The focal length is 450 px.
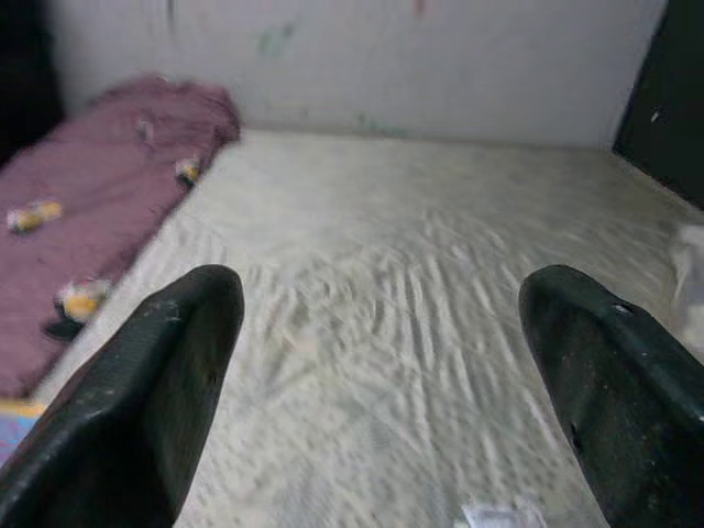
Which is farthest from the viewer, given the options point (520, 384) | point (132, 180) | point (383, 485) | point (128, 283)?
point (132, 180)

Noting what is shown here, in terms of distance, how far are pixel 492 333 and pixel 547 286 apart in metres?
0.623

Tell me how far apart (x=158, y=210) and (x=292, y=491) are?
679mm

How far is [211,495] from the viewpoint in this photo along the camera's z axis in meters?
0.453

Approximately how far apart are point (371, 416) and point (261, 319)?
0.236 m

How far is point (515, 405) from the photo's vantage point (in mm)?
569

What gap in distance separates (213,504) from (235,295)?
431 millimetres

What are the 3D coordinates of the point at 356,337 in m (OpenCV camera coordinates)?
(0.004, 0.106, 0.661)

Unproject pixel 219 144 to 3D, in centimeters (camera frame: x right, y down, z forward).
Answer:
(-38.6, -34.5, 128.0)

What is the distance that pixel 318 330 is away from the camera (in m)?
0.669

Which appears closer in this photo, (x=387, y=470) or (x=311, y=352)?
(x=387, y=470)

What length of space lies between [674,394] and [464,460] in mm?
490

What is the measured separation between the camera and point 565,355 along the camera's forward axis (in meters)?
0.084

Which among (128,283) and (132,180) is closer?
(128,283)

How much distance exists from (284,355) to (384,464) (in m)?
0.208

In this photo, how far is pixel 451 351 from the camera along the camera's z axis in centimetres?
64.5

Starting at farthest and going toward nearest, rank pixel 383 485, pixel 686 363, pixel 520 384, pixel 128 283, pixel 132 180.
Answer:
1. pixel 132 180
2. pixel 128 283
3. pixel 520 384
4. pixel 383 485
5. pixel 686 363

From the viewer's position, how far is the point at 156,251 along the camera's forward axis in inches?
32.72

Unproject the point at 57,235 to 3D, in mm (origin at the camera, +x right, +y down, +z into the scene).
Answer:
(-541, -54, 815)

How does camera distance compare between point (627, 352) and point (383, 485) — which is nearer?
point (627, 352)

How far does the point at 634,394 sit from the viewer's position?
64mm

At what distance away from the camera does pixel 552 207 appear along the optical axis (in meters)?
1.082

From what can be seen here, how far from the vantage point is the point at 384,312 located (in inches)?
27.99
